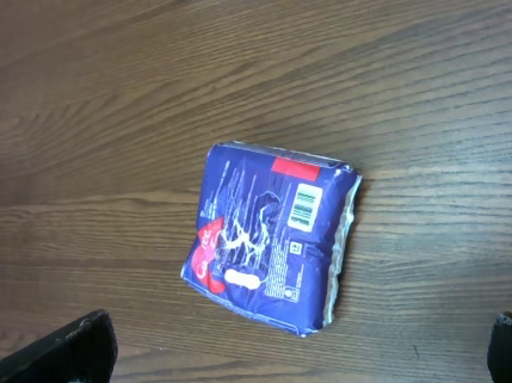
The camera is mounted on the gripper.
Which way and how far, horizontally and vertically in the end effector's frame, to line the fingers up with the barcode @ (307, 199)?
0.4 centimeters right, then 5.3 centimeters down.
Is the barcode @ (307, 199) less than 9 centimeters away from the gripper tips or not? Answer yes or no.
No.
